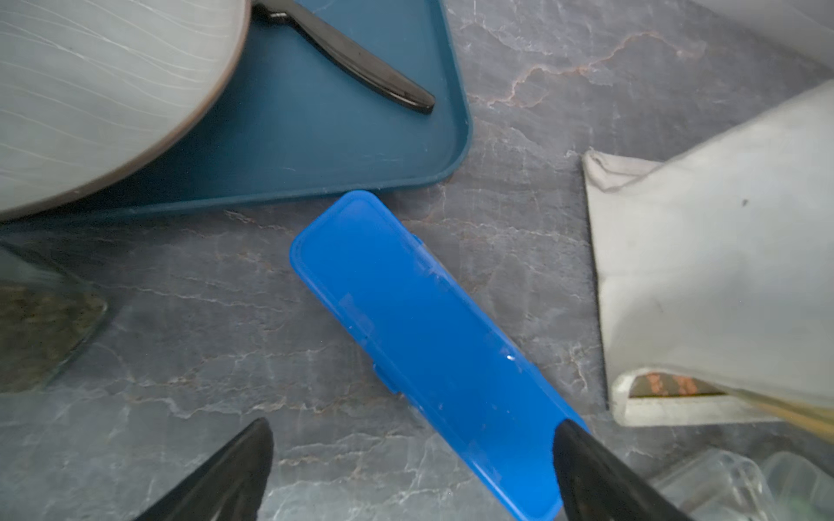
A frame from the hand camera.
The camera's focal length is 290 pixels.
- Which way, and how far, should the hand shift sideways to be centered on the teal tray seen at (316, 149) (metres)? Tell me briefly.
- From here, 0.052 metres left.
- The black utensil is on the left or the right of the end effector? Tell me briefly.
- Should be left.
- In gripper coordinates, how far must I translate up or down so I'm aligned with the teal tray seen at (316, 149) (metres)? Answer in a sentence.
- It's 0.069 metres up.
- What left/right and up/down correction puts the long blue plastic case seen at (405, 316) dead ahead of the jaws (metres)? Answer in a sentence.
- Slide 0.004 metres left and 0.010 metres up.
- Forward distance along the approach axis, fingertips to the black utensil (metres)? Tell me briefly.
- 0.132 metres.
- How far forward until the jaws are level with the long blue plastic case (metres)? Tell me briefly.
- Looks like 0.044 metres.
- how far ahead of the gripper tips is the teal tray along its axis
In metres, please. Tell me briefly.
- 0.102 metres ahead.
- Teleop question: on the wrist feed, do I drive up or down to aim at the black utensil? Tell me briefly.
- Looks like up.
